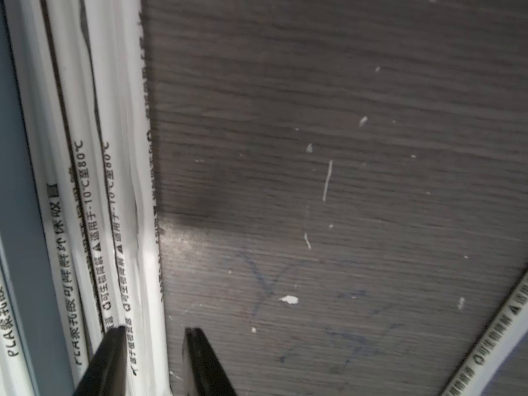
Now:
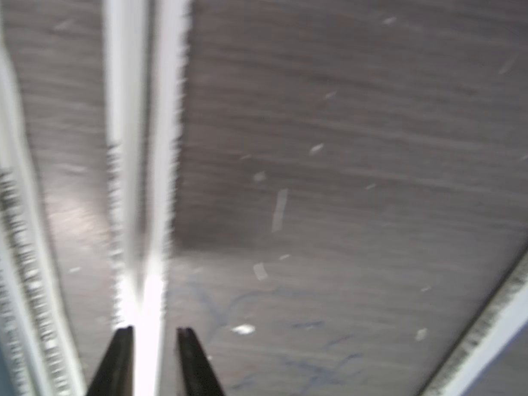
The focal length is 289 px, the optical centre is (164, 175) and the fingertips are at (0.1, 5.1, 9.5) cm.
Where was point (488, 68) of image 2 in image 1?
[525, 41]
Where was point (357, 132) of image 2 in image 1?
[402, 103]
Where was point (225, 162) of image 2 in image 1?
[279, 135]
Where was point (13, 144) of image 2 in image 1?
[87, 119]
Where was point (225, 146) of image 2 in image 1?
[280, 119]
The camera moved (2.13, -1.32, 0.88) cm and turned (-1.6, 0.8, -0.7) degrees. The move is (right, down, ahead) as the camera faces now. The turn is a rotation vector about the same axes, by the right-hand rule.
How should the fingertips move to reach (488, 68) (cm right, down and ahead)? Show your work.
In image 1: (525, 41)
Lens distortion: small
Without the rotation = (525, 41) rotated by (1.6, -0.8, 0.7) degrees = (521, 38)
Shift in x = 521 - 488 = 33 px
Pixels from centre = 521 - 164 = 357 px
Depth = (focal length * move right - pixels from centre * move ahead) / shift = (289 * 2.13 - 357 * 0.88) / 33 = (615.57 - 314.16) / 33 = 301.41 / 33 = 9.1 cm
Right of the camera ≈ 10.2 cm
Down from the camera ≈ -3.2 cm
From the fingertips = (right, down, depth) - fingertips = (10.2, -3.2, 9.1) - (0.1, 5.1, 9.5) = (10.1, -8.3, -0.4) cm
If I closed now, would that point be between the fingertips? no
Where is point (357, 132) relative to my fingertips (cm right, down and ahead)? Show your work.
In image 1: (402, 103)
Lens distortion: small
Without the rotation = (402, 103) rotated by (1.6, -0.8, 0.7) degrees = (398, 98)
Shift in x = 398 - 357 = 41 px
Pixels from centre = 398 - 164 = 234 px
Depth = (focal length * move right - pixels from centre * move ahead) / shift = (289 * 2.13 - 234 * 0.88) / 41 = (615.57 - 205.92) / 41 = 409.65 / 41 = 10.0 cm
Right of the camera = (x - centre x) * depth / focal length = (357 - 164) * 10.0 / 289 = 6.7 cm
Down from the camera = (y - centre y) * depth / focal length = (132 - 175) * 10.0 / 289 = -1.5 cm
From the fingertips = (right, down, depth) - fingertips = (6.7, -1.5, 10.0) - (0.1, 5.1, 9.5) = (6.6, -6.6, 0.5) cm
If I closed now, would that point be between the fingertips? no
